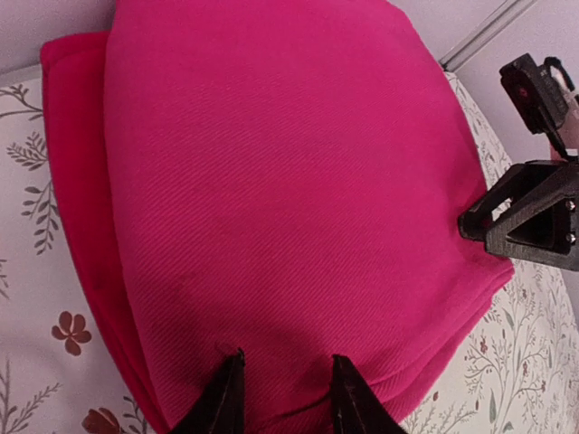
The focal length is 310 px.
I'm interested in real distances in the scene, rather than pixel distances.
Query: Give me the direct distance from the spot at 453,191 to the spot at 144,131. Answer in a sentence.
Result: The direct distance between the spot at 453,191 and the spot at 144,131 works out to 0.180 m.
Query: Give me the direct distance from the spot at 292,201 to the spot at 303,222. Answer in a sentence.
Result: The direct distance between the spot at 292,201 and the spot at 303,222 works out to 0.009 m.
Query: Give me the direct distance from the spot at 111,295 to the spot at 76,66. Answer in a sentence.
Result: The direct distance between the spot at 111,295 and the spot at 76,66 works out to 0.116 m.
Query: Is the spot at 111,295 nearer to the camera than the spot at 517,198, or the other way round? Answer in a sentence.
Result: Between the spot at 517,198 and the spot at 111,295, the one closer to the camera is the spot at 111,295.
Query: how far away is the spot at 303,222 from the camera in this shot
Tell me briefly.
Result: The depth of the spot at 303,222 is 0.115 m.
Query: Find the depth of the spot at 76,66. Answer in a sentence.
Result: The spot at 76,66 lies at roughly 0.121 m from the camera.
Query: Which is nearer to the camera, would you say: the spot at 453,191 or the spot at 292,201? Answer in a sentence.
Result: Out of the spot at 453,191 and the spot at 292,201, closest to the camera is the spot at 292,201.
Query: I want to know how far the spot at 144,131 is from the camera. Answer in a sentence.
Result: The range from the camera to the spot at 144,131 is 0.099 m.
